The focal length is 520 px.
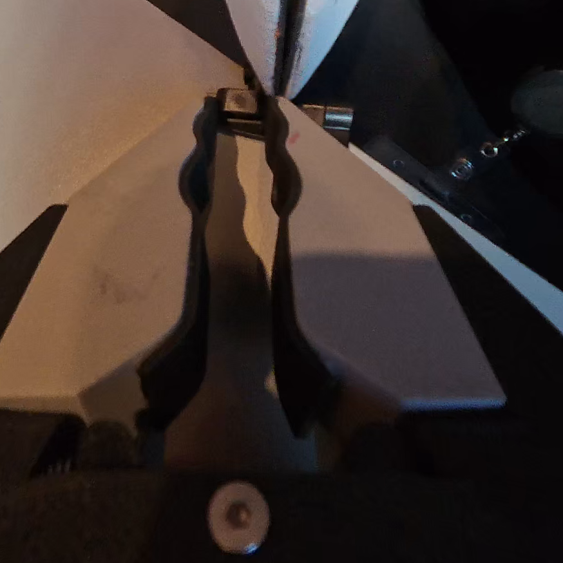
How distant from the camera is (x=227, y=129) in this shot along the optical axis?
14.7 cm

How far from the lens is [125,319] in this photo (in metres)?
0.076

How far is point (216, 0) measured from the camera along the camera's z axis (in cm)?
15.7

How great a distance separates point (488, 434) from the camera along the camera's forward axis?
69 millimetres

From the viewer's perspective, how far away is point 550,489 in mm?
65

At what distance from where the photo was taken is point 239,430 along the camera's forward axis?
0.148 metres

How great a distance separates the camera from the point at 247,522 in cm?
6.0

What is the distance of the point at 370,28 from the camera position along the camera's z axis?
8.18 inches
